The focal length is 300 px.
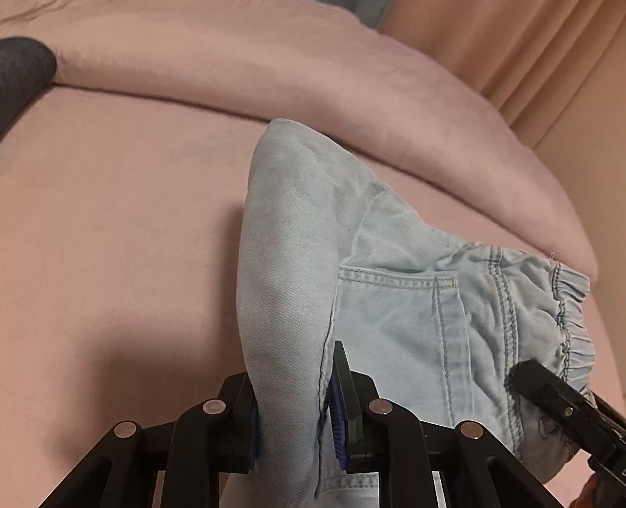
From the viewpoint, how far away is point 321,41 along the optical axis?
532mm

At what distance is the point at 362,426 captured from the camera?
71 millimetres

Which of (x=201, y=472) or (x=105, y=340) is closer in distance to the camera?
(x=201, y=472)

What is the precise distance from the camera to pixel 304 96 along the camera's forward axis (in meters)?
0.368

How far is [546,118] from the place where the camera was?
94.8cm

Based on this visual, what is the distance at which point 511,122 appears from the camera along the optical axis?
105.4 cm

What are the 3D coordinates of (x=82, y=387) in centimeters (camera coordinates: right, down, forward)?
(-13.6, 7.7, 12.8)

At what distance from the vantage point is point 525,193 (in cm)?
51.5

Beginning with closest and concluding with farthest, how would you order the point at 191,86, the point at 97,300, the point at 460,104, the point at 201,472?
the point at 201,472
the point at 97,300
the point at 191,86
the point at 460,104

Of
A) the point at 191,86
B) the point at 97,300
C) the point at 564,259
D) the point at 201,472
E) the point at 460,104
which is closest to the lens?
the point at 201,472

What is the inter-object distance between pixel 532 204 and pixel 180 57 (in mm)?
681

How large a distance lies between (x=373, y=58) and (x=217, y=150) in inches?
20.37

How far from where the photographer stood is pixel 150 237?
21.0 cm

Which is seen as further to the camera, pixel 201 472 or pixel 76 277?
pixel 76 277

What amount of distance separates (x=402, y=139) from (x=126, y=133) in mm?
372

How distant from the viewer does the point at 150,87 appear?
30.8cm

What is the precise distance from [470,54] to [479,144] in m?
0.810

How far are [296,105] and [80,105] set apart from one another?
0.285 m

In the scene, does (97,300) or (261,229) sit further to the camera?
(97,300)

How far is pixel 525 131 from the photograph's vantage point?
1.042m

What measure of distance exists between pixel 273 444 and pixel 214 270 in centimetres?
15.6

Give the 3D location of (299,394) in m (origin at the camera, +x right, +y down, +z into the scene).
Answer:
(-0.004, 0.045, 0.091)

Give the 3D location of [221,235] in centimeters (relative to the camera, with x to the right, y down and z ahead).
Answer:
(-7.4, -1.5, 23.9)
